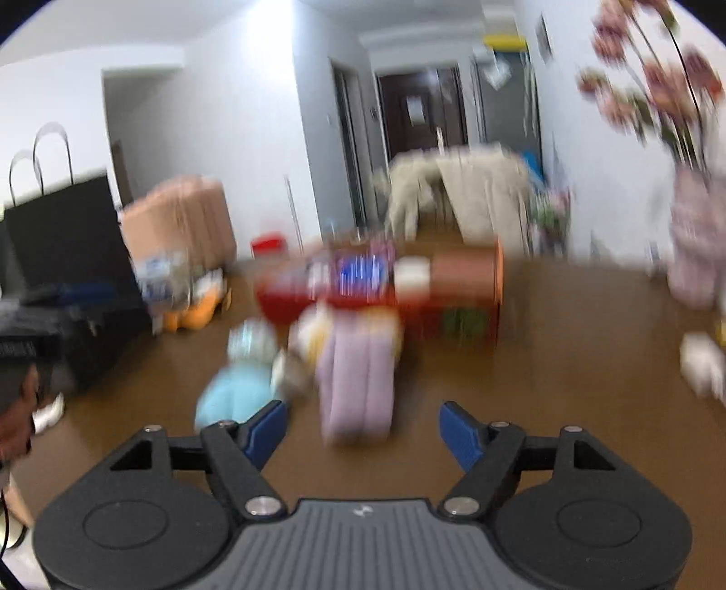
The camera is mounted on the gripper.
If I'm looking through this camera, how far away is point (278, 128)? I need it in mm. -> Roughly 2532 millimeters.
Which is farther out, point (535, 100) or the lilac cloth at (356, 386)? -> Point (535, 100).
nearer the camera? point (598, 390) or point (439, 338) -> Point (598, 390).
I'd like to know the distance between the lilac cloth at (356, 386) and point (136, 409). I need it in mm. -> Roughly 310 millimeters.
